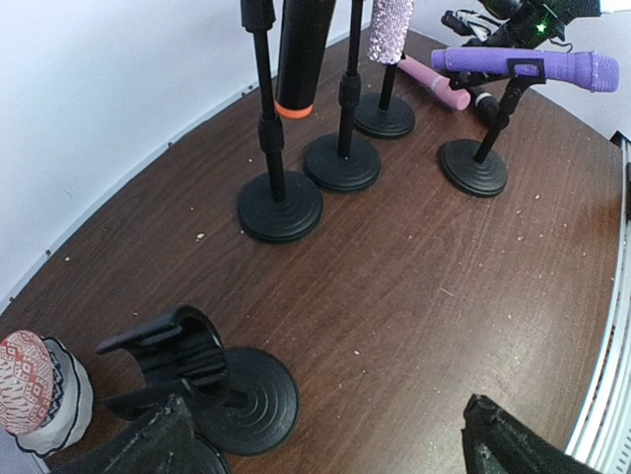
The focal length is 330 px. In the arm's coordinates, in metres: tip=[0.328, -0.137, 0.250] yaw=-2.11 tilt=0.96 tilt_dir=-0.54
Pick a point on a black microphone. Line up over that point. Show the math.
Black microphone: at (308, 19)
Where the gripper would land: (327, 424)
Gap right in the image ~ -0.013 m
Gap up in the image ~ 0.221 m
Image right, in the arm's axes = (cos(yaw), sin(yaw)) = (cos(-2.11), sin(-2.11)) = (-0.513, -0.858)
Image up, in the arm's axes = (-sin(yaw), cos(yaw)) = (0.858, -0.513)
Move = gap right * image right + gap up * image up = -0.013 * (-0.513, -0.858) + 0.221 * (0.858, -0.513) = (0.196, -0.102) m
Target = tip + move = (0.328, -0.137) + (0.196, -0.102) = (0.524, -0.239) m
Length of the move = sqrt(0.196**2 + (-0.102)**2) = 0.221 m
Lined up before moving (within 0.02 m)? 0.221 >= 0.02, so no
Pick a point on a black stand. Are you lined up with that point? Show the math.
Black stand: at (342, 163)
Where the gripper would land: (327, 424)
Gap right in the image ~ 0.019 m
Gap up in the image ~ 0.324 m
Image right, in the arm's axes = (cos(yaw), sin(yaw)) = (cos(-2.11), sin(-2.11)) = (-0.513, -0.858)
Image up, in the arm's axes = (-sin(yaw), cos(yaw)) = (0.858, -0.513)
Move = gap right * image right + gap up * image up = 0.019 * (-0.513, -0.858) + 0.324 * (0.858, -0.513) = (0.268, -0.183) m
Target = tip + move = (0.328, -0.137) + (0.268, -0.183) = (0.596, -0.320) m
Length of the move = sqrt(0.268**2 + (-0.183)**2) = 0.325 m
Lined up (within 0.02 m)? 0.325 >= 0.02, so no
